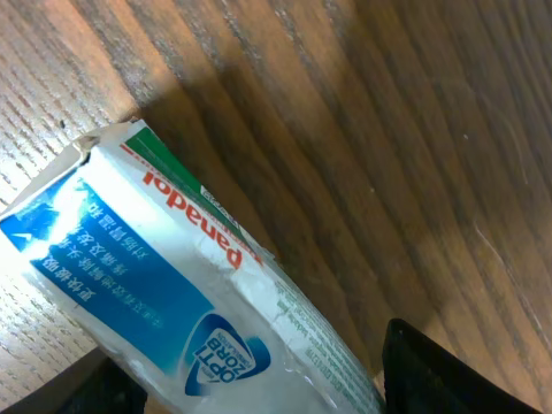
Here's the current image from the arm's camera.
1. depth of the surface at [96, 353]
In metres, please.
0.073 metres
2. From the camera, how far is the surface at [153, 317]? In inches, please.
2.4 inches
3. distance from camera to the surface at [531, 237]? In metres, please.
0.136 metres
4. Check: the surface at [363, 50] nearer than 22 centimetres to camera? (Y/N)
Y
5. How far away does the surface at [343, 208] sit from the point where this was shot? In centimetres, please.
11.9 centimetres
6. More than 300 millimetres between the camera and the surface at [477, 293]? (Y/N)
N
